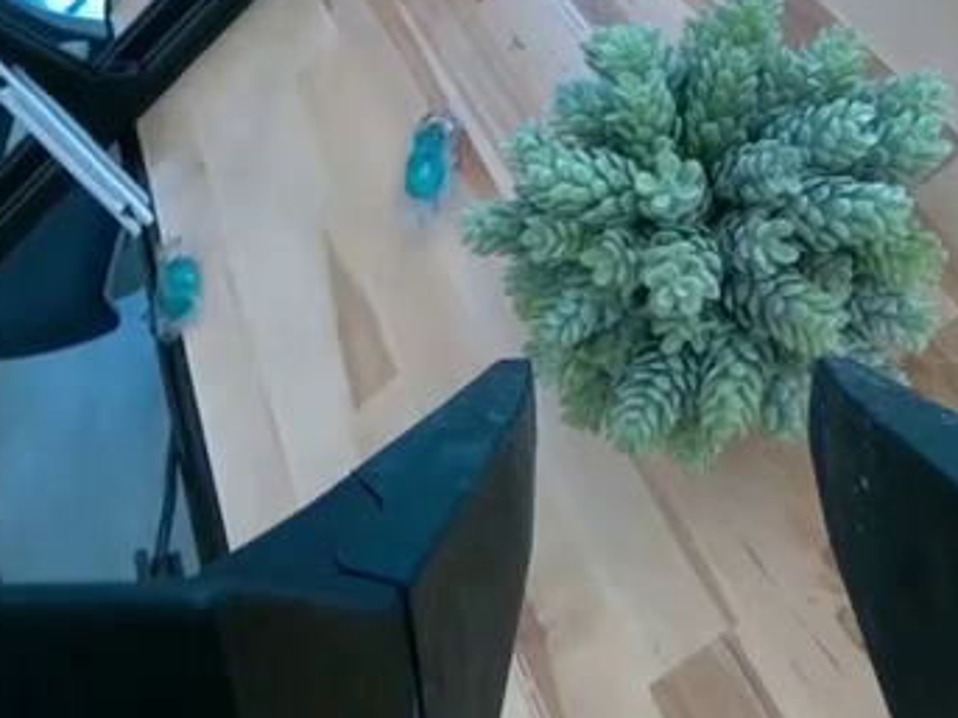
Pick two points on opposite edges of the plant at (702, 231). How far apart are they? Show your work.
True size ~ 14.0 cm
Opposite edges: (529, 326), (949, 97)
Size in pixels = sqrt((949 - 529)**2 + (326 - 97)**2) = 478 px
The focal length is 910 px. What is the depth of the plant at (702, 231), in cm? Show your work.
Depth = focal length * true size / size in pixels = 910 * 14.0 / 478 = 26.7 cm
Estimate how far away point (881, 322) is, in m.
0.267
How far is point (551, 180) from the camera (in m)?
0.258
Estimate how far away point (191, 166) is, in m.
0.628
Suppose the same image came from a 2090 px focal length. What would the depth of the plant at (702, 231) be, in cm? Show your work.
Depth = focal length * true size / size in pixels = 2090 * 14.0 / 478 = 61.2 cm
